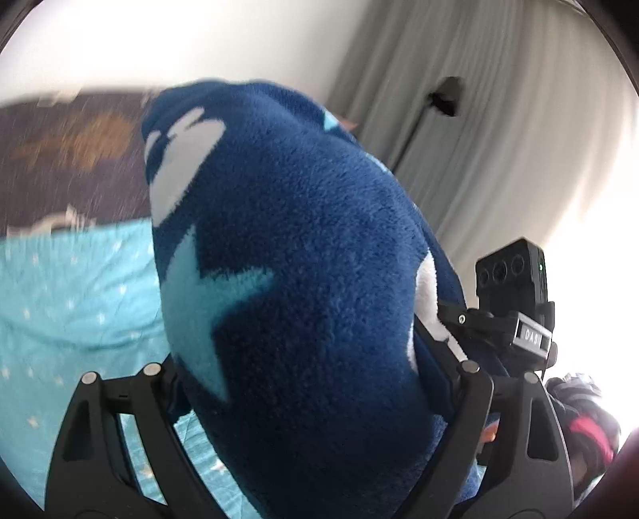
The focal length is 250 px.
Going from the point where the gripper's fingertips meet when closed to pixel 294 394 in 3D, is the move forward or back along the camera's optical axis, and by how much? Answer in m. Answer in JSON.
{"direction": "back", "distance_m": 0.071}

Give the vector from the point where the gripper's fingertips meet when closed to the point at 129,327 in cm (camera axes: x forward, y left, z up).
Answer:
(31.9, 42.5, -13.9)

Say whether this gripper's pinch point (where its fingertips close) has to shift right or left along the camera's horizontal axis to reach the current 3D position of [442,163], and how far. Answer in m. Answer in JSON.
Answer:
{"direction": "right", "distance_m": 0.614}

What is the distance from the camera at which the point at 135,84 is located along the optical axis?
0.578 metres

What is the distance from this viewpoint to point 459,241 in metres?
1.005

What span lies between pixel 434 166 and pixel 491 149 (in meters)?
0.302

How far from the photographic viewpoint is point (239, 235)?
6.8cm

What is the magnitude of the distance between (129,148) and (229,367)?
0.853 metres

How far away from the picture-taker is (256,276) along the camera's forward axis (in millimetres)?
66

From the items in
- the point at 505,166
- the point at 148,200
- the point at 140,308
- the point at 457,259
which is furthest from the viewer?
the point at 457,259

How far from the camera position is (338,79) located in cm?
116.8

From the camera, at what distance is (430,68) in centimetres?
86.1

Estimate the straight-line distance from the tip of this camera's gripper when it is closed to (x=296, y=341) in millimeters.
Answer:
69

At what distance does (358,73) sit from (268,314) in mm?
1537

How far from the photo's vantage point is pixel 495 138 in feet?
2.571

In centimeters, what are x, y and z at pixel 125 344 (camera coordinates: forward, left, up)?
(41.5, 41.5, -20.4)

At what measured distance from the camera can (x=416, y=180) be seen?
1064 mm

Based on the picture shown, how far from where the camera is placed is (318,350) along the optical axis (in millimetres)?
62

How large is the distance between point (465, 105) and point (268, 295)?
4.164 ft

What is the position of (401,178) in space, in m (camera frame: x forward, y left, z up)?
(1.107, -0.448, 0.370)

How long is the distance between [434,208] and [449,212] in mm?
77

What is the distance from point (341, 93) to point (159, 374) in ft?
5.113

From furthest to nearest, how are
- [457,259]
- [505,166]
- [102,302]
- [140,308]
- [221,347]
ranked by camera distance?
1. [457,259]
2. [505,166]
3. [140,308]
4. [102,302]
5. [221,347]

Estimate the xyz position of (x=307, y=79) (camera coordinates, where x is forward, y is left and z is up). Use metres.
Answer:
(1.066, 0.011, 0.923)

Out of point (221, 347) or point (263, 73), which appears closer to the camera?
point (221, 347)

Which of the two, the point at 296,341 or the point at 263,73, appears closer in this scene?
the point at 296,341
